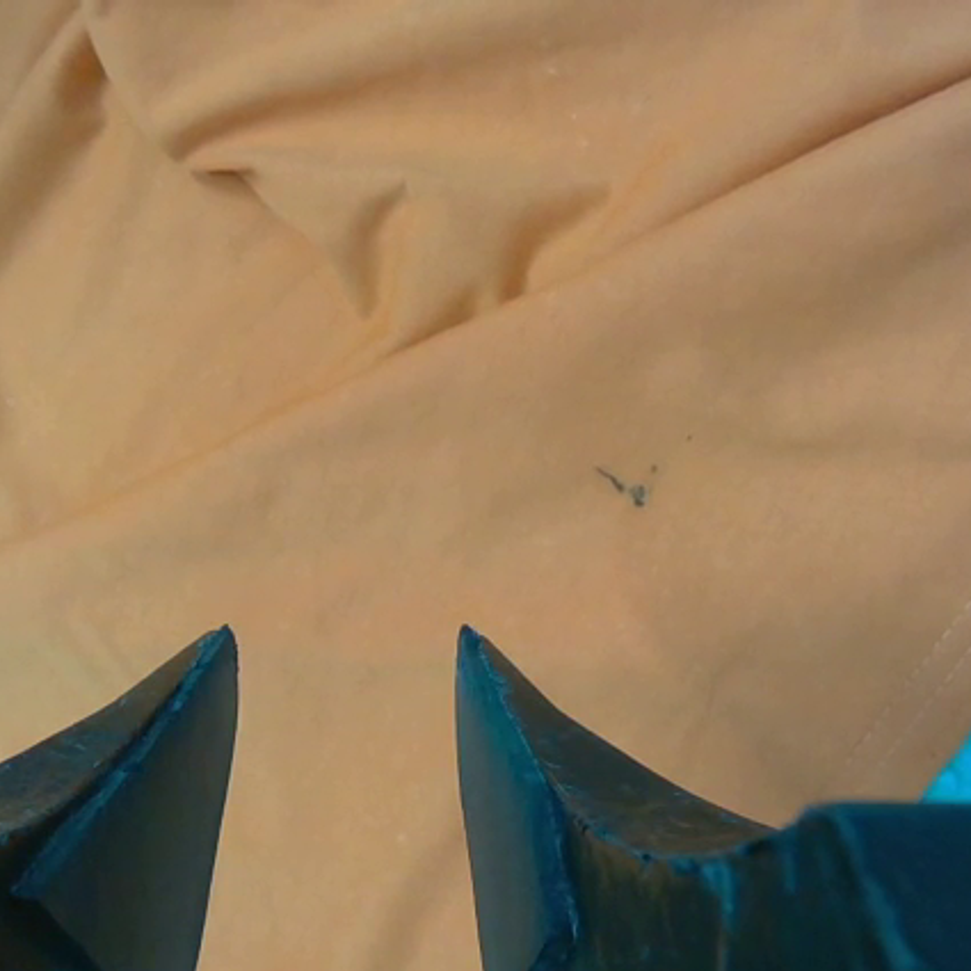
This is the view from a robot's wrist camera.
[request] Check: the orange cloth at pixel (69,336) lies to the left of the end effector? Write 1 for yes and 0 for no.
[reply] 1
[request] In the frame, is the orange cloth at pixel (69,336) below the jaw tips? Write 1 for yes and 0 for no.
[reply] 0.
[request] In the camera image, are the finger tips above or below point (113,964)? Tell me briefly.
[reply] In the camera image, the finger tips are above point (113,964).
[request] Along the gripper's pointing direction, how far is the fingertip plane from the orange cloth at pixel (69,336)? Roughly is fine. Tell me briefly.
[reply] Still 16 cm.
